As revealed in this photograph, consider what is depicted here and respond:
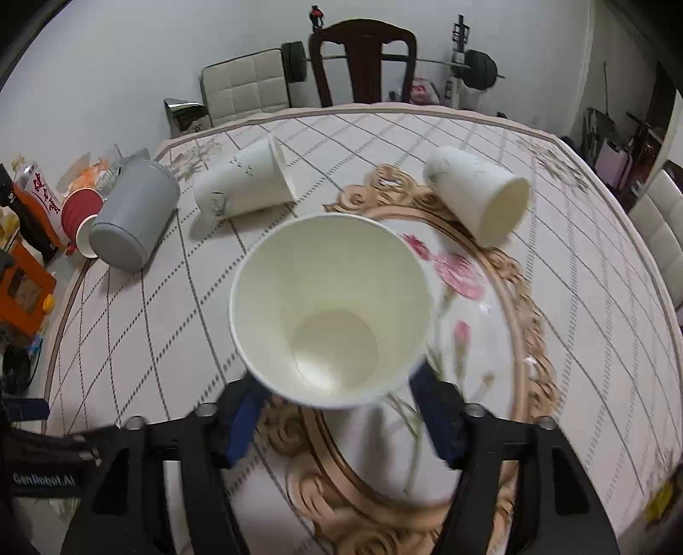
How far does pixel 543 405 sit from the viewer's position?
130 millimetres

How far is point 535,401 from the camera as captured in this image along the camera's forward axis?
0.133 meters

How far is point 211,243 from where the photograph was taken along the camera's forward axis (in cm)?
23.0

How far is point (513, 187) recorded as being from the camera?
0.159 m

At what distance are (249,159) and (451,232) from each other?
0.188 meters

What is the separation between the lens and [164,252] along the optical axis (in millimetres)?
231

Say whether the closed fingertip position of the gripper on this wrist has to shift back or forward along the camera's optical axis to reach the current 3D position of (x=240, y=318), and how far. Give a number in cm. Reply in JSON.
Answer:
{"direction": "back", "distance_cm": 4.1}

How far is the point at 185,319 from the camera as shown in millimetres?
187

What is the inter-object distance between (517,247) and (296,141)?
0.310 m

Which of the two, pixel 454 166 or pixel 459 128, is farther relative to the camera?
pixel 459 128

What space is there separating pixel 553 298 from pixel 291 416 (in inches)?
9.00

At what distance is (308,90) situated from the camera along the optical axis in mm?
1558

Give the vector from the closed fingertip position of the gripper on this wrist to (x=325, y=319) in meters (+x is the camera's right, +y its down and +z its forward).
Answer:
(-0.009, -0.020, 0.016)

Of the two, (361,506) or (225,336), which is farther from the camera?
(225,336)

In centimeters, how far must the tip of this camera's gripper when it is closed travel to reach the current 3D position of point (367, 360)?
2.0

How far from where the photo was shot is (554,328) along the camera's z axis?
0.160 metres

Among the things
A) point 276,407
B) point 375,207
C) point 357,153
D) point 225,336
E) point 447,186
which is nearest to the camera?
point 276,407

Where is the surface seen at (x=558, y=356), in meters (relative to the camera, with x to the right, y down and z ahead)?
(0.171, 0.052, 0.147)

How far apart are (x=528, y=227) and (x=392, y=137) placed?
217mm

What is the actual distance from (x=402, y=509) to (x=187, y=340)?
0.624ft

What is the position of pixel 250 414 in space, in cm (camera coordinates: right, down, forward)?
(-3.1, 4.3, 8.0)

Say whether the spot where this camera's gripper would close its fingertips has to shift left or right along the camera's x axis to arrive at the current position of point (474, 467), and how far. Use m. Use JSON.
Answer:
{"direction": "right", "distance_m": 0.033}

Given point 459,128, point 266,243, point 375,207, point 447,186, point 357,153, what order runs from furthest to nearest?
1. point 459,128
2. point 357,153
3. point 375,207
4. point 447,186
5. point 266,243

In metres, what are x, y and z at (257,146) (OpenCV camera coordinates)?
(-0.072, -0.125, 0.197)

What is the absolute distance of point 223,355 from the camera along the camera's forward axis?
0.556ft

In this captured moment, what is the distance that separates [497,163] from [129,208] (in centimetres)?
44.3
